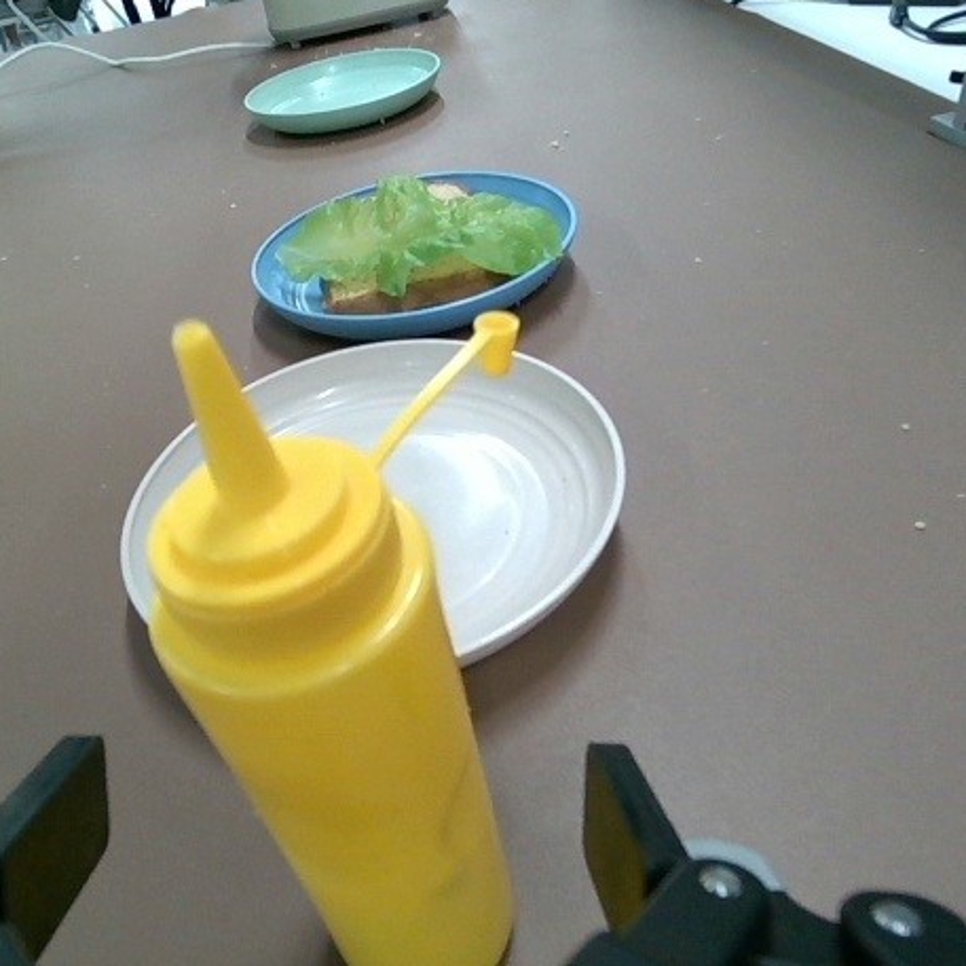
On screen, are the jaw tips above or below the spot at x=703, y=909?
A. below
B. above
B.
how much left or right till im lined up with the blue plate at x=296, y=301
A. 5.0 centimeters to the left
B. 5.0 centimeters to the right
A.
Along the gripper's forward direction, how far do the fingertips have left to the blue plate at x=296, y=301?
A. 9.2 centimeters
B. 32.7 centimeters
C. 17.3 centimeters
B.
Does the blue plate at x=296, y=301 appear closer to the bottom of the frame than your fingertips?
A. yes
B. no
B.
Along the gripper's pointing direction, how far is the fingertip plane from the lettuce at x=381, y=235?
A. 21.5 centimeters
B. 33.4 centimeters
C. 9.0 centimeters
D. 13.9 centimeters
B.
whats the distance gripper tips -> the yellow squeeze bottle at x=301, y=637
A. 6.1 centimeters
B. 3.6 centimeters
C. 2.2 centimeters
A.
